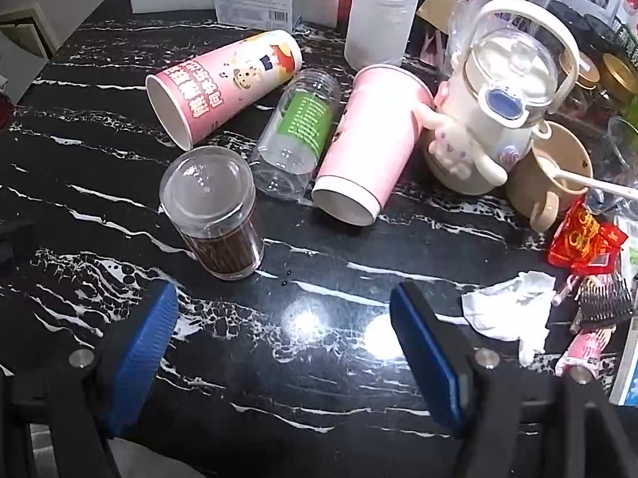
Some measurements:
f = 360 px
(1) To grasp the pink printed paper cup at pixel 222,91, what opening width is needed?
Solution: About 71 millimeters.
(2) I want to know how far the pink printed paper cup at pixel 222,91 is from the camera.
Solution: About 336 millimeters.
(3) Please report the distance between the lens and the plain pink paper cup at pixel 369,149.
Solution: About 292 millimeters.
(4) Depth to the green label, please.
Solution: About 314 millimeters.
